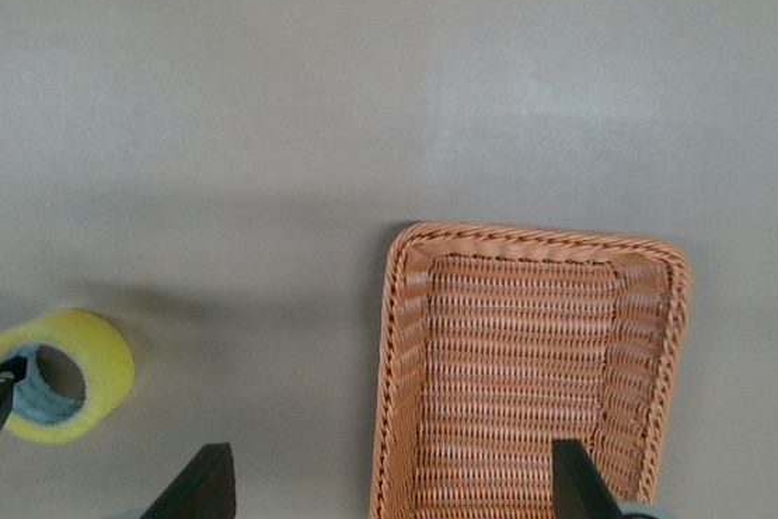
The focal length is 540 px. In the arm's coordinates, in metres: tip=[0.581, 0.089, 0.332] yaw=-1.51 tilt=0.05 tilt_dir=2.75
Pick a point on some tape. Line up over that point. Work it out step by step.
Tape: pixel (98, 354)
Going straight down, the gripper lands at: (421, 265)
Error right in the picture ~ -0.277 m
Error up in the picture ~ -0.069 m
Picture right, in the arm's axes = (cos(yaw), sin(yaw)) = (cos(-1.51), sin(-1.51)) = (0.061, -0.998)
Picture up, in the arm's axes = (-sin(yaw), cos(yaw)) = (0.998, 0.061)
Move = error right * picture right + error up * picture up = -0.277 * (0.061, -0.998) + (-0.069) * (0.998, 0.061) = (-0.086, 0.272) m
Target = tip + move = (0.581, 0.089) + (-0.086, 0.272) = (0.495, 0.361) m
Length of the move = sqrt((-0.086)**2 + 0.272**2) = 0.285 m
Lined up before moving (within 0.02 m)? 0.285 >= 0.02, so no
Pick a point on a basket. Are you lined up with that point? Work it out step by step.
Basket: pixel (538, 240)
Going straight down, the gripper lands at: (421, 265)
Error right in the picture ~ 0.093 m
Error up in the picture ~ 0.024 m
Picture right, in the arm's axes = (cos(yaw), sin(yaw)) = (cos(-1.51), sin(-1.51)) = (0.061, -0.998)
Picture up, in the arm's axes = (-sin(yaw), cos(yaw)) = (0.998, 0.061)
Move = error right * picture right + error up * picture up = 0.093 * (0.061, -0.998) + 0.024 * (0.998, 0.061) = (0.030, -0.091) m
Target = tip + move = (0.581, 0.089) + (0.030, -0.091) = (0.611, -0.002) m
Length of the move = sqrt(0.030**2 + (-0.091)**2) = 0.096 m
Lined up (within 0.02 m)? 0.096 >= 0.02, so no
